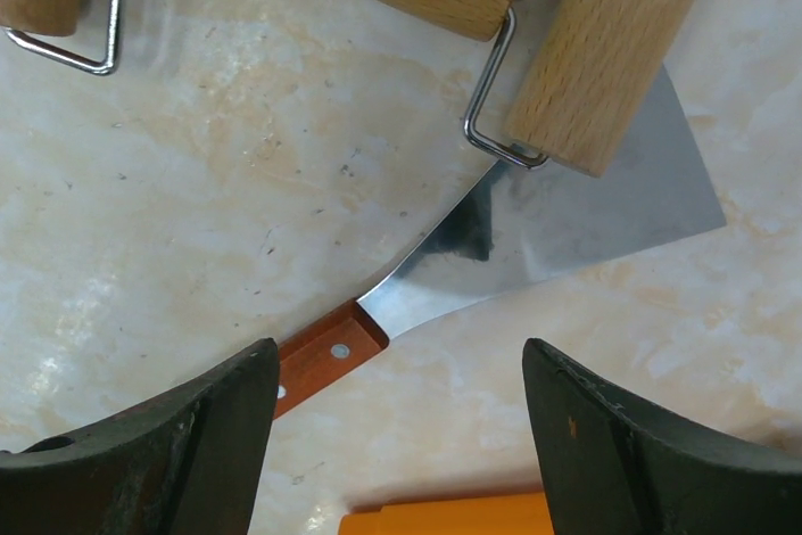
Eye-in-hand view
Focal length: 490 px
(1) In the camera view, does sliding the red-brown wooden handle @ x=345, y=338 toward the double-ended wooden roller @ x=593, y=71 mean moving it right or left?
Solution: right
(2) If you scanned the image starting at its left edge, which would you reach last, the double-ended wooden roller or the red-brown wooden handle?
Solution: the double-ended wooden roller
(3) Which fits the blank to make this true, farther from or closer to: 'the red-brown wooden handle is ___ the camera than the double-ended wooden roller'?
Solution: farther from
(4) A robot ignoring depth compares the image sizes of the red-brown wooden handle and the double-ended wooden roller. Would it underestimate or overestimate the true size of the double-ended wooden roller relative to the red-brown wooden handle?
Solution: overestimate
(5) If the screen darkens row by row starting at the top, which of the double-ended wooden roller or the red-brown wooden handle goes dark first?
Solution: the double-ended wooden roller
